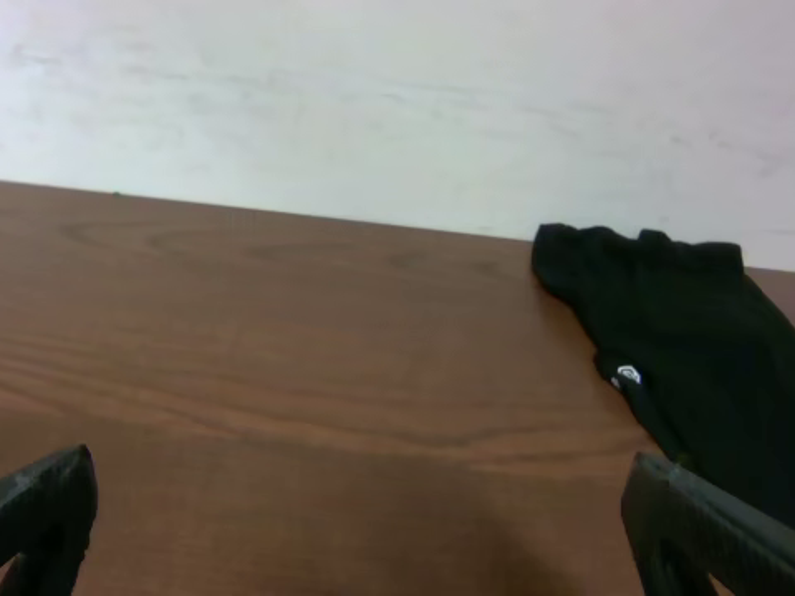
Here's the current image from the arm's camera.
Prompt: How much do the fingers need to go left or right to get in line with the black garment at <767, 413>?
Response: right: 27.2 centimeters

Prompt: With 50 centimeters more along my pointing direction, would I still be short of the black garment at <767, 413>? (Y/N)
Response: N

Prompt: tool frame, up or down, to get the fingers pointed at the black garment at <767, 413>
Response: down

